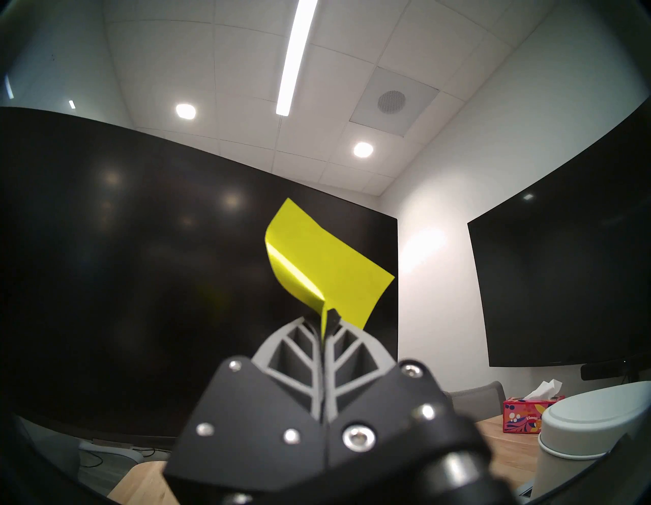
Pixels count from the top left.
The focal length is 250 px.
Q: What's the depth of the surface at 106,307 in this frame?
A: I'd estimate 21.8 cm.
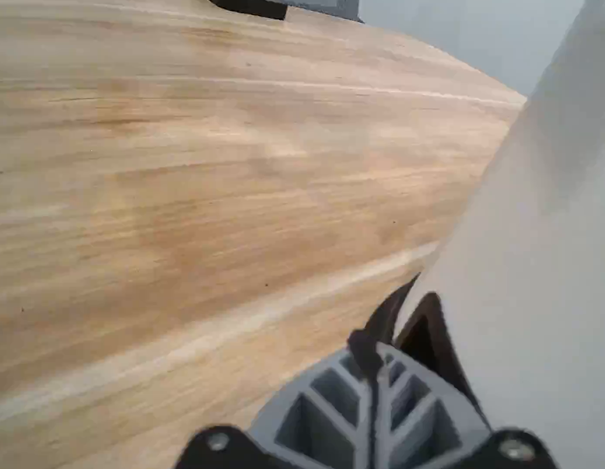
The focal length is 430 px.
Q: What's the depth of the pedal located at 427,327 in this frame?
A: I'd estimate 10.2 cm.
